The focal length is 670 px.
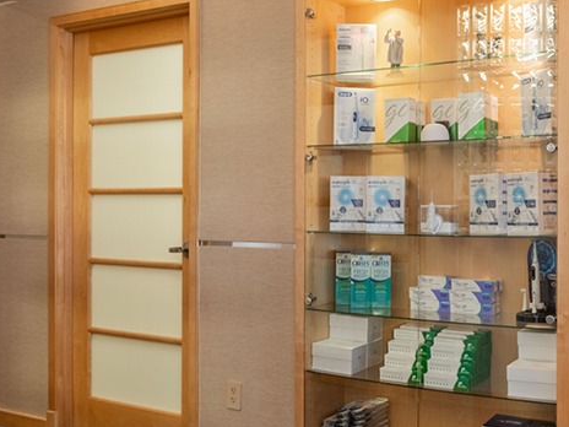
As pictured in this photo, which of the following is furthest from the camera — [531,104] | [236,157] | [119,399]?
[119,399]

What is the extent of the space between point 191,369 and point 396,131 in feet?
4.91

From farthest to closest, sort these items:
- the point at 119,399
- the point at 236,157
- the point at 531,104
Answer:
the point at 119,399 > the point at 236,157 > the point at 531,104

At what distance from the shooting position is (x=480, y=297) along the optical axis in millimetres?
2519

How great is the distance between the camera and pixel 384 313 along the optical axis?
8.86ft

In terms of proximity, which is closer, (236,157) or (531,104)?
(531,104)

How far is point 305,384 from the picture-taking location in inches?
113

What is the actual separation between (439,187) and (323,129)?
22.3 inches

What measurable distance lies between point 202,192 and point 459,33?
4.54 feet

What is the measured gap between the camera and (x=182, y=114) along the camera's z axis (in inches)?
137

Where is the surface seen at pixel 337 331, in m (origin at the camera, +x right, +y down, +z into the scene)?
(0.23, 0.50, 2.82)

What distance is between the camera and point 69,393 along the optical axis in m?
3.86

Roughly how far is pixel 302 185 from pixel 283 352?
734 mm

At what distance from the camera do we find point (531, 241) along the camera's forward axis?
7.77 feet

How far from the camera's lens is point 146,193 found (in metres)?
3.65

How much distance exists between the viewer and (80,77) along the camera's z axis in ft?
12.7

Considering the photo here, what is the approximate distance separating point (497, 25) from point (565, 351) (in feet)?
3.99

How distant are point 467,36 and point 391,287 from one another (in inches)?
40.9

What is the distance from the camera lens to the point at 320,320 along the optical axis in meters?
2.86

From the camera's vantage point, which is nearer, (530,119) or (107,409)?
(530,119)

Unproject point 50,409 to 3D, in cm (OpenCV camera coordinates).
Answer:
(-125, 106, 383)

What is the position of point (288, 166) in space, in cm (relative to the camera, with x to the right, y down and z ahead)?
(2, -20, 292)

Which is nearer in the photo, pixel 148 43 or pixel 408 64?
pixel 408 64
